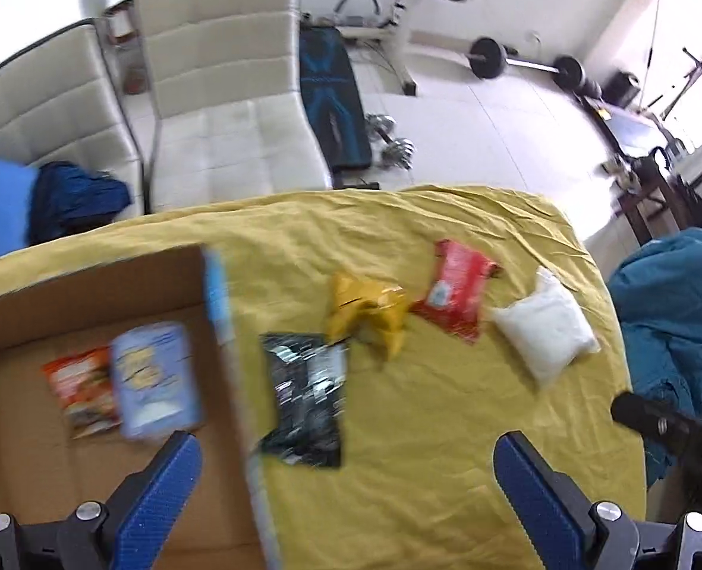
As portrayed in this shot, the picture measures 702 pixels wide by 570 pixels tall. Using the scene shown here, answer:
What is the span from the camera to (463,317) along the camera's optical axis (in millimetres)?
363

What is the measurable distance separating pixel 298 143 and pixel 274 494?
76.4cm

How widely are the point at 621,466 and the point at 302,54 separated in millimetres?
1690

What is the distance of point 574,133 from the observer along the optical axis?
6.015 ft

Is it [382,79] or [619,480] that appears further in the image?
[382,79]

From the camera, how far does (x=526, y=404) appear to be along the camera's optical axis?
0.35m

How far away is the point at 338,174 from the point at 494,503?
1201mm

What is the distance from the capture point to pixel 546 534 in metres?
0.07

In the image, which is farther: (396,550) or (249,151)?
(249,151)

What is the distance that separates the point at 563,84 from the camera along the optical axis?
2026 mm

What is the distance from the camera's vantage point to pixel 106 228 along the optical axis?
40.0 centimetres

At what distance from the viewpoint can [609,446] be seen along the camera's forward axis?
0.34 m

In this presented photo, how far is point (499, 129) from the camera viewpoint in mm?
1659

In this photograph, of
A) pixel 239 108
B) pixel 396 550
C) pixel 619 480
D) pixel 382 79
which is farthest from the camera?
pixel 382 79

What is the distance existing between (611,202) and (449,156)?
3.443 feet

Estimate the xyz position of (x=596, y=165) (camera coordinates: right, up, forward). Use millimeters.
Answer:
(1458, 758, 1743)

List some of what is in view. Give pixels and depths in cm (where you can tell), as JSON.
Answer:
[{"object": "cardboard box", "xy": [225, 400]}, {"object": "table", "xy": [433, 519], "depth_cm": 29.2}]

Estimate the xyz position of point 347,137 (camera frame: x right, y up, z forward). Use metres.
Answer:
(-0.012, 0.549, 1.274)
